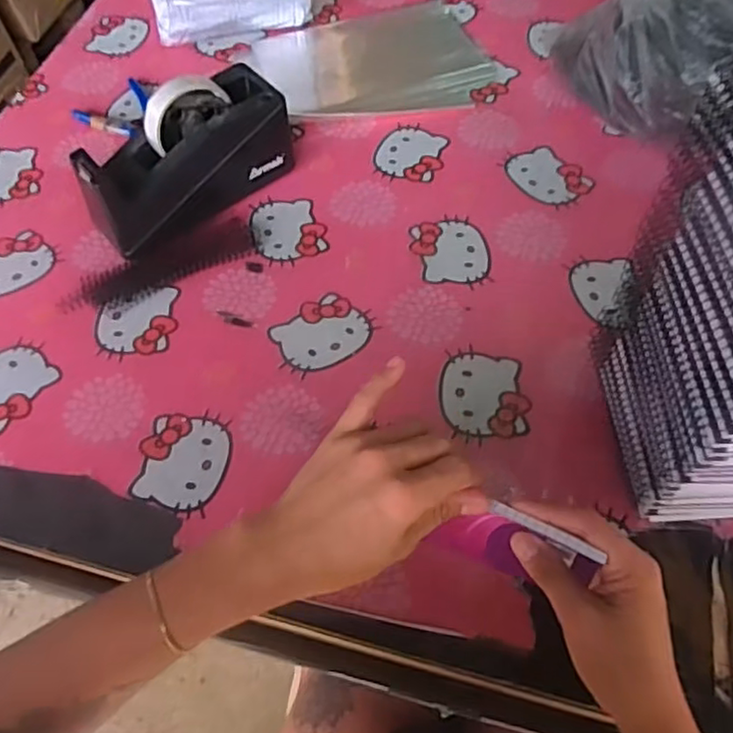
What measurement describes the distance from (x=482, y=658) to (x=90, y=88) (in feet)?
2.465

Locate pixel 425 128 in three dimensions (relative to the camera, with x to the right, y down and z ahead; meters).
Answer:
(0.067, -0.268, 0.725)

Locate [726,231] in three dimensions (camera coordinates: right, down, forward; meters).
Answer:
(0.196, -0.074, 0.351)

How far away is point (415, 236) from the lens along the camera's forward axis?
25.28 inches

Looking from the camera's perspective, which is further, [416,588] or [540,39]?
[540,39]

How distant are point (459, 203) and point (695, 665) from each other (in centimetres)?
45.2

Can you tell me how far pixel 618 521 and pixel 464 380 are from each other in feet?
0.537

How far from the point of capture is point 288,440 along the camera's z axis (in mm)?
530

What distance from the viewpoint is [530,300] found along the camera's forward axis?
600mm

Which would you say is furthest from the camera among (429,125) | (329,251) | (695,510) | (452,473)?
(429,125)

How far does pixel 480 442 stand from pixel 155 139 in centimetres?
40.1

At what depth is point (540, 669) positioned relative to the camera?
17.23 inches

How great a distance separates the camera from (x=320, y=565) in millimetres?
348

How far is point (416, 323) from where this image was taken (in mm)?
585

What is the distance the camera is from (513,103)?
2.440ft

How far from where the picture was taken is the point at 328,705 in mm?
602

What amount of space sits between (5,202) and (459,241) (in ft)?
1.577

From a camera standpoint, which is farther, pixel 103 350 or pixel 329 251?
pixel 329 251

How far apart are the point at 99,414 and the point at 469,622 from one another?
340 millimetres

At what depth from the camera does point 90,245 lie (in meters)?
0.646

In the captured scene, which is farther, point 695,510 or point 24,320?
point 24,320

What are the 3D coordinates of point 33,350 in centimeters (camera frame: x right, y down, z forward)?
(-29.9, -1.5, 57.9)

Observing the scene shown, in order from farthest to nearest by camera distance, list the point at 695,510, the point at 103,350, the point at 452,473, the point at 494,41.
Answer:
the point at 494,41 → the point at 103,350 → the point at 695,510 → the point at 452,473
